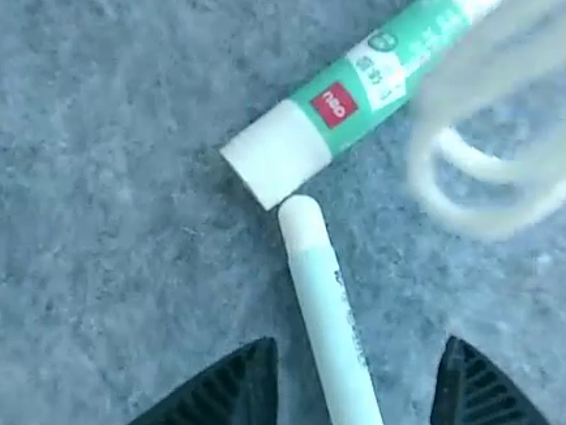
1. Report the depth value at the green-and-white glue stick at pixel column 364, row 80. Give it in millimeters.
Approximately 150 millimeters.
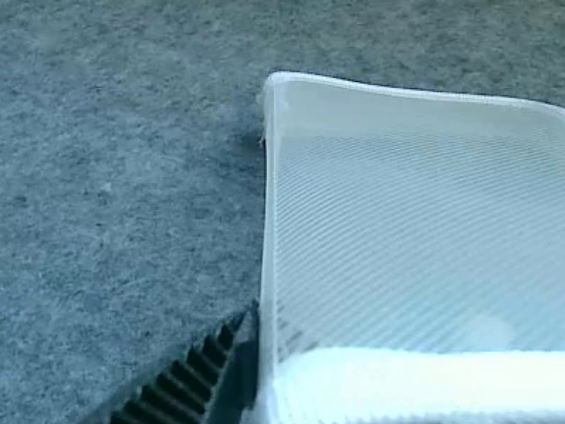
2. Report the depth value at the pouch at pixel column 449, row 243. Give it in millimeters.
Approximately 223 millimeters.
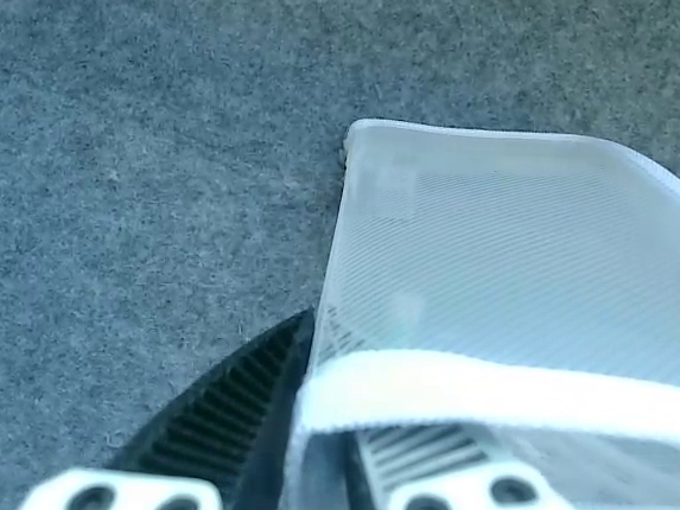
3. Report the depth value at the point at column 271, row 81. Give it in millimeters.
Approximately 274 millimeters.
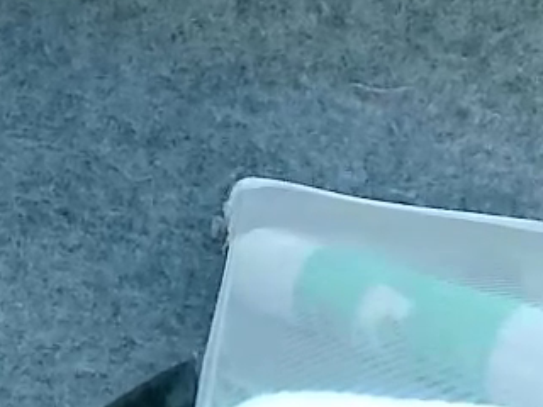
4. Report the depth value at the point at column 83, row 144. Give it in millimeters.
Approximately 280 millimeters.
